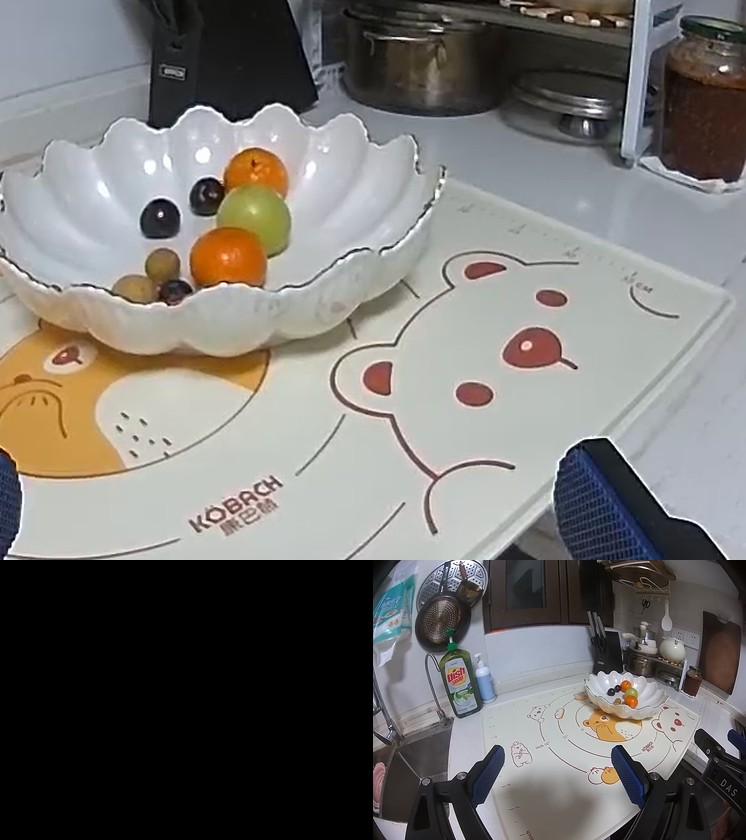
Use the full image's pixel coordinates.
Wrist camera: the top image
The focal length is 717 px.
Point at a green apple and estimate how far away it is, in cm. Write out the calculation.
Position in the image: (254, 216)
Endpoints: (225, 195), (291, 234)
Size in the image = √((291 − 225)² + (234 − 195)²) = 77 px
Physical size ≈ 4.9 cm
Depth = focal length × physical size / size in the image = 717 × 4.9 / 77 = 45.6 cm
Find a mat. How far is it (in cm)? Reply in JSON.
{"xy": [161, 526], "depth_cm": 28.4}
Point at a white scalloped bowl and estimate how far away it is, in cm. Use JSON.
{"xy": [370, 189], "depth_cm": 50.1}
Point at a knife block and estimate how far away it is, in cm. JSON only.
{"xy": [231, 15], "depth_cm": 66.9}
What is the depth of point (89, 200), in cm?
51.2
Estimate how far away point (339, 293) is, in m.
0.348
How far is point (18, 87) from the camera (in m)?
0.677
